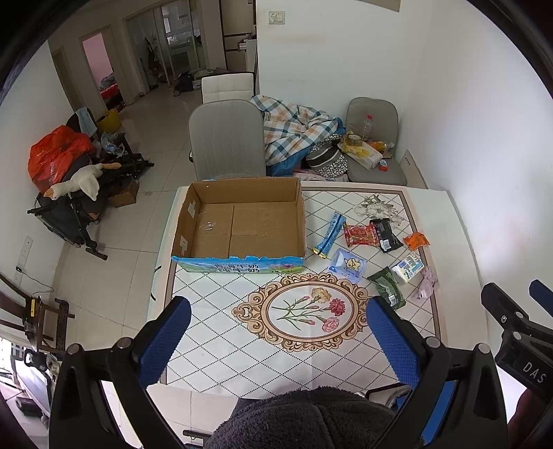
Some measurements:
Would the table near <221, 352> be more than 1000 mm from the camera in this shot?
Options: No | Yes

No

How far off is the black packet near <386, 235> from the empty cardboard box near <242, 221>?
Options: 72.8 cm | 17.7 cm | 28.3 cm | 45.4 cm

45.4 cm

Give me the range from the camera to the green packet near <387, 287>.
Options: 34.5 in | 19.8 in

19.8 in

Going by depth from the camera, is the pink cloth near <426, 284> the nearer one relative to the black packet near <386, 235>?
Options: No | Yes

Yes

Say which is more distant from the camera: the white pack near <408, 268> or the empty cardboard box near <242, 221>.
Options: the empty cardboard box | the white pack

the empty cardboard box

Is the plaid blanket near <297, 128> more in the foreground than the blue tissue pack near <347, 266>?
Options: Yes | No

No

